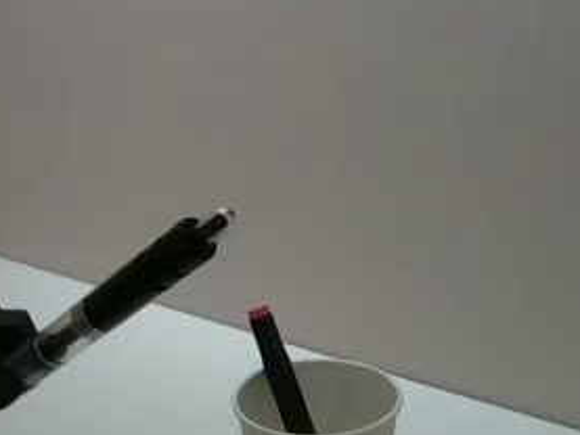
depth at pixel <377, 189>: 66 centimeters.
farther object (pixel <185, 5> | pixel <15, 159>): Pixel <15, 159>.
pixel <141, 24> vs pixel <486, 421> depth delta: 15 centimeters.
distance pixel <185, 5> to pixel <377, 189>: 24 centimeters.
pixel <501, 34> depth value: 57 centimeters.
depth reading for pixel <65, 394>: 68 centimeters.
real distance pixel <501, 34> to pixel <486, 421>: 28 centimeters.
